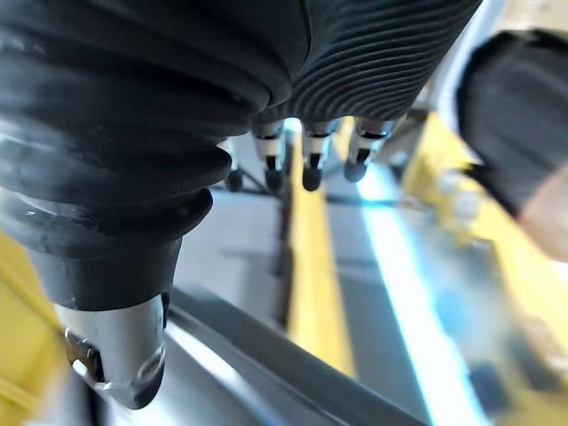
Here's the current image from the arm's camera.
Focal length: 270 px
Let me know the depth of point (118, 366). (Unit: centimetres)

Its depth is about 9.7 centimetres.

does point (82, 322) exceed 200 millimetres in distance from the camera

no

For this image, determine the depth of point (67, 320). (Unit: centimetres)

It's about 8.2 centimetres away.

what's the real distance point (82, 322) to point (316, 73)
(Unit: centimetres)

It comes to 10.0 centimetres.

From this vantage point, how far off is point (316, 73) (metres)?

Point (316, 73) sits about 0.069 metres away.

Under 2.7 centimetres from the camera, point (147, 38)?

no

